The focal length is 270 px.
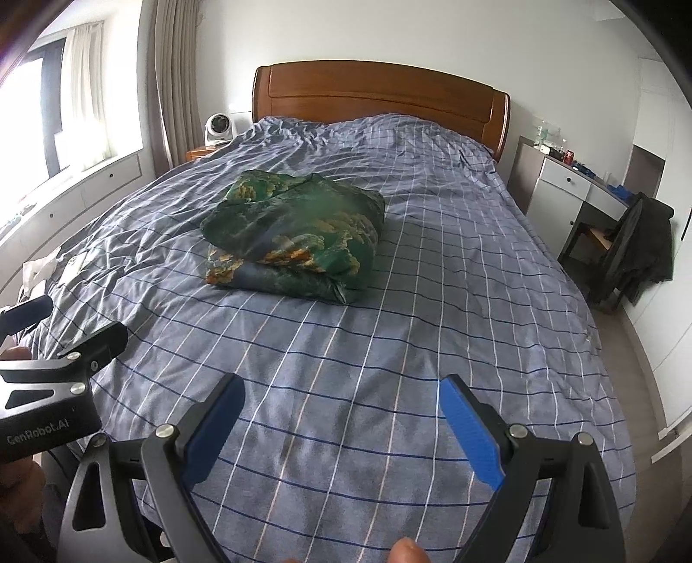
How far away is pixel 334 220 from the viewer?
0.394 m

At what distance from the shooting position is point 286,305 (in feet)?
1.234

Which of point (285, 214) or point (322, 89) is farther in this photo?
point (322, 89)

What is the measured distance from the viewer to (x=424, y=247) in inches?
20.70

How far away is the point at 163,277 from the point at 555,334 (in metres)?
0.746

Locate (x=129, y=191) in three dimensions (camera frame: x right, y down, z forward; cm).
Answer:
(-164.3, -84.4, 146.8)

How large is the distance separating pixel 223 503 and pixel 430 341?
12.01 inches

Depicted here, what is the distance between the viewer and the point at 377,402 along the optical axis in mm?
266

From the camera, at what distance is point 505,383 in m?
0.288

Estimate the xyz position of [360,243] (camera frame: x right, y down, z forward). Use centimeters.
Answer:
(2.9, -8.4, 39.2)

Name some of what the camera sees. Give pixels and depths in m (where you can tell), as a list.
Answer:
- blue checked duvet (432, 281): 0.437 m
- dark jacket (635, 246)

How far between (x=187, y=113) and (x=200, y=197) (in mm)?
1797

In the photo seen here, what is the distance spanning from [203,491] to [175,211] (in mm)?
691

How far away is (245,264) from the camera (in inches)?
15.45

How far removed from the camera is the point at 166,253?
486 mm

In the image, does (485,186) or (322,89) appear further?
(322,89)

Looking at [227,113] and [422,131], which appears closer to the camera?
[422,131]

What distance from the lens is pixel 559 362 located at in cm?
32.4
